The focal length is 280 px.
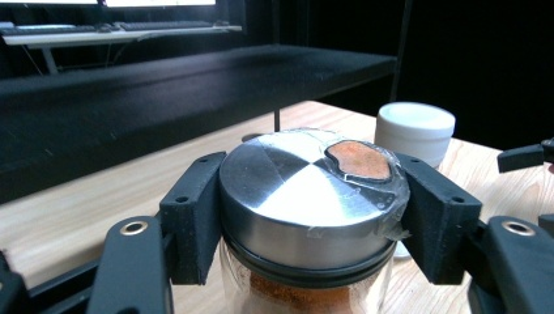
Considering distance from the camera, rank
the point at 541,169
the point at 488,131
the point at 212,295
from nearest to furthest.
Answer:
the point at 212,295, the point at 541,169, the point at 488,131

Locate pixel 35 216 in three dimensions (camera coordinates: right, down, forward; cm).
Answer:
(-20.5, 5.1, 24.1)

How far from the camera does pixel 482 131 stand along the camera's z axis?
42.91 inches

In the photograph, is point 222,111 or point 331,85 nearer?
point 222,111

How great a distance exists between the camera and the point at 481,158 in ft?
1.129

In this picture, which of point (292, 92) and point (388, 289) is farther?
point (388, 289)

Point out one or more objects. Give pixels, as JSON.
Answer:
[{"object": "shiny metal lid", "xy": [307, 196]}]

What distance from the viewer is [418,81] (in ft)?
3.957

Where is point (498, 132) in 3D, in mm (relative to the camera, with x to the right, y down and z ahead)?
(837, -91, 1053)

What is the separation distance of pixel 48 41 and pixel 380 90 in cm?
154.4

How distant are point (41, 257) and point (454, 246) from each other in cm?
25.5

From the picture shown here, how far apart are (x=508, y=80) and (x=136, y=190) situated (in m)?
1.229

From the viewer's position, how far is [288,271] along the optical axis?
0.243 feet

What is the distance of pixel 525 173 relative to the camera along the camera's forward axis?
0.315 meters

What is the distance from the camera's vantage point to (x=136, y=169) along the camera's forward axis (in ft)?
1.028

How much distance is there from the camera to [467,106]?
3.623ft

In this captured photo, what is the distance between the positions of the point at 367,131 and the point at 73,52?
4.958ft

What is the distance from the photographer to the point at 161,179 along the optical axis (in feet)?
0.965
